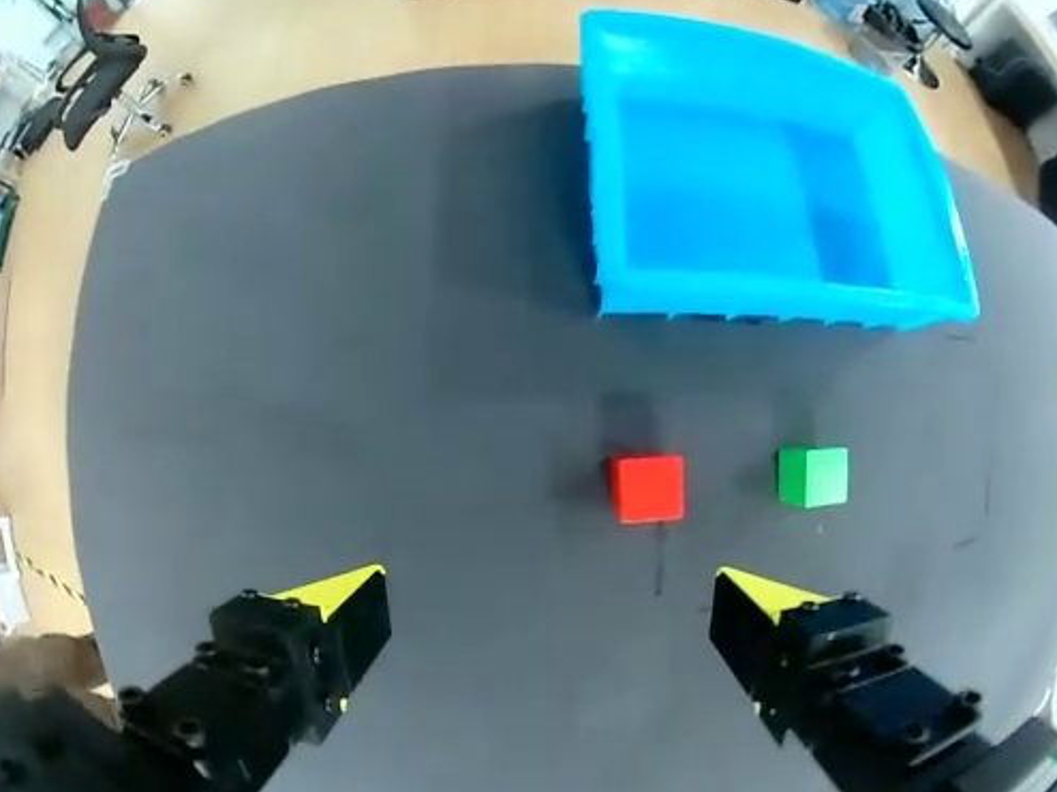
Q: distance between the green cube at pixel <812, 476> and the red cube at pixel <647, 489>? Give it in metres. 0.089
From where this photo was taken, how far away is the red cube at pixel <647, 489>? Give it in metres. 0.198
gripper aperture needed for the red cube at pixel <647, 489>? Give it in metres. 0.035
